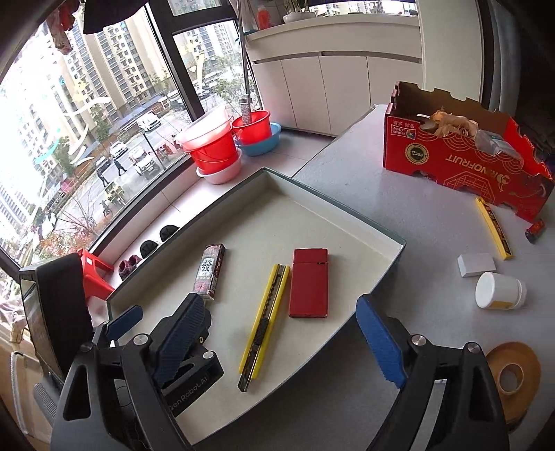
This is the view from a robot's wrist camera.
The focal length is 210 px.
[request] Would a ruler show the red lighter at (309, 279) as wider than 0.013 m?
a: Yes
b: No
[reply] a
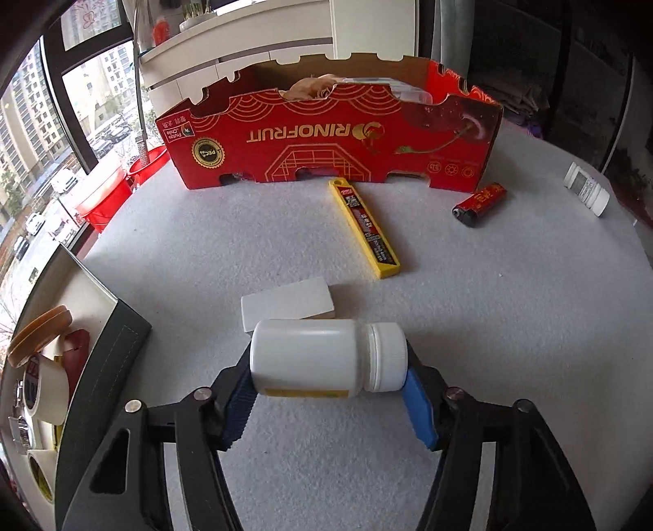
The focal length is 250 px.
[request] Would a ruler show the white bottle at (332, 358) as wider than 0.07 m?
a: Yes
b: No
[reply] b
